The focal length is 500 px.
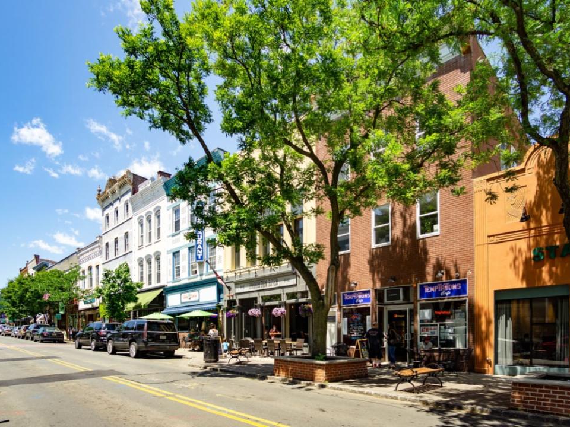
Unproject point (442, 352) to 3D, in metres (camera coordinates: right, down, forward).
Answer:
(4.90, 4.34, 15.66)

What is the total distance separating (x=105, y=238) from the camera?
1915 inches

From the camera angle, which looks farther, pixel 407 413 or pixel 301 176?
pixel 301 176

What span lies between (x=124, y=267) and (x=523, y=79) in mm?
33268

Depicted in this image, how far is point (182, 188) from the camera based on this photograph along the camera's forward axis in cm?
1582

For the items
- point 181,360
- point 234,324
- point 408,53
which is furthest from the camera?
point 234,324

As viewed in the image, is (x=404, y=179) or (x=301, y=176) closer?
(x=404, y=179)

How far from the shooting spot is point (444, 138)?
13.4 meters

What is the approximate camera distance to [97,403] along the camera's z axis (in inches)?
424

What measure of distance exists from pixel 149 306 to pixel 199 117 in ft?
79.1

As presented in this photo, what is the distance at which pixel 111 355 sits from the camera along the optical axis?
980 inches

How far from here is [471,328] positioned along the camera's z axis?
16.1m

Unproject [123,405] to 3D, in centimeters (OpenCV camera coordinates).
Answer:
(-336, 401, 1050)

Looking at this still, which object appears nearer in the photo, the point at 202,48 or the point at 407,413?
the point at 407,413

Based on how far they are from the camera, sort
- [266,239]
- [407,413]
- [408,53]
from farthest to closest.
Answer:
[266,239]
[408,53]
[407,413]

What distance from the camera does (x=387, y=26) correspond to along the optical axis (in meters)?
12.2

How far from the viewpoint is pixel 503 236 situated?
15.7 metres

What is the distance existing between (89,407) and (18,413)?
1305 mm

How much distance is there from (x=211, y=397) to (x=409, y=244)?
32.4 feet

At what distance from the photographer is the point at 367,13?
1241 centimetres

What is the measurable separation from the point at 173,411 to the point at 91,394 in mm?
3174

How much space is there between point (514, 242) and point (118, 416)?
12.1 m

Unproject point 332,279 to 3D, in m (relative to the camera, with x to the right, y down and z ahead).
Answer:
(1.44, 2.00, 15.16)
